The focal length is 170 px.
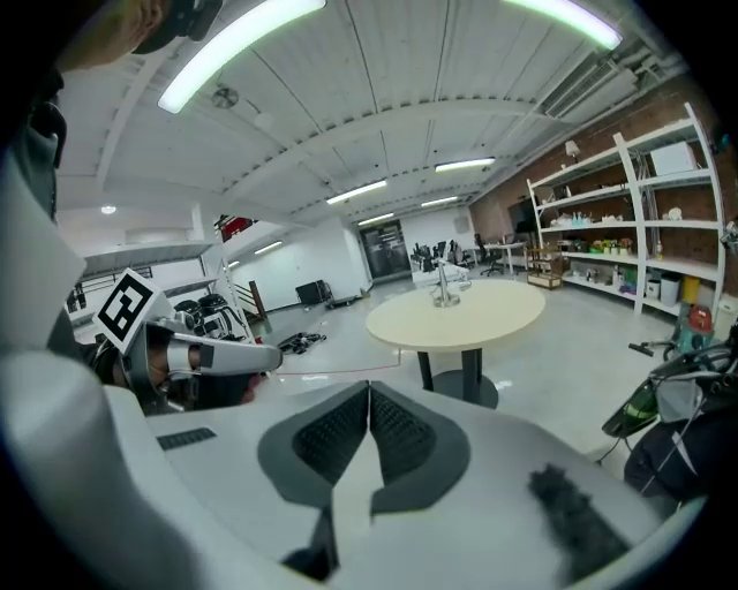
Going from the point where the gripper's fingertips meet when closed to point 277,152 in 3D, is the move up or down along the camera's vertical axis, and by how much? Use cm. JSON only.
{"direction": "up", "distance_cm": 201.4}

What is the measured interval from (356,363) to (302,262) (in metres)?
4.513

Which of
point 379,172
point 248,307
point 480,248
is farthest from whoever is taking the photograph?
point 248,307

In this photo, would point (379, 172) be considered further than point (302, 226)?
No

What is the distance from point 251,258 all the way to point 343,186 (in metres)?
4.363

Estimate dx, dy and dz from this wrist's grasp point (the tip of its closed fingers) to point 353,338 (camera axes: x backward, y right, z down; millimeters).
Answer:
(-2567, -314, 597)

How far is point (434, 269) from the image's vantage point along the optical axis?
2.291 meters

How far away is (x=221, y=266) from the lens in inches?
71.97

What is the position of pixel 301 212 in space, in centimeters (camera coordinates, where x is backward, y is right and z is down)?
(-407.1, -189.2, -221.9)

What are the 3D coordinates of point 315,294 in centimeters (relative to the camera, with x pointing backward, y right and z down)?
(-525.1, -182.9, -8.5)

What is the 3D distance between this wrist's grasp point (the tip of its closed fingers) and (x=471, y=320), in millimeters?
669

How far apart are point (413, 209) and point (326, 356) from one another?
5307 mm

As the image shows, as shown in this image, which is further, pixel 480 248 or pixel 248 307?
pixel 248 307

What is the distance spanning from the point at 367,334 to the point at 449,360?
140.4 centimetres

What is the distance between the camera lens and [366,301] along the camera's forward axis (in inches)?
198.44

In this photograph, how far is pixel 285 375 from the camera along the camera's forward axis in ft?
6.540

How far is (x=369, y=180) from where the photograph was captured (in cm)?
344.4

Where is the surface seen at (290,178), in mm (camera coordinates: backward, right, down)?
(-2477, -1453, -2070)

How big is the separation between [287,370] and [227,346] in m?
2.438

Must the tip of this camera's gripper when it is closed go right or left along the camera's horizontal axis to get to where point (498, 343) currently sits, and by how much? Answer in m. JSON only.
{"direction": "right", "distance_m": 0.414}

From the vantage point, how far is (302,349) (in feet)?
8.627

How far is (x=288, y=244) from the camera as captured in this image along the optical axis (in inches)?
207.53

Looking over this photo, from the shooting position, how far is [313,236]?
17.044 ft

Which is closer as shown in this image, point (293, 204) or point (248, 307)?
point (293, 204)

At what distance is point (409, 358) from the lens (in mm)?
1742

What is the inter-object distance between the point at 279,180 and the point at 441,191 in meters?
4.927

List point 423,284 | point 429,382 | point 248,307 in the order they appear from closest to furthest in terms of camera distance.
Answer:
point 429,382, point 423,284, point 248,307
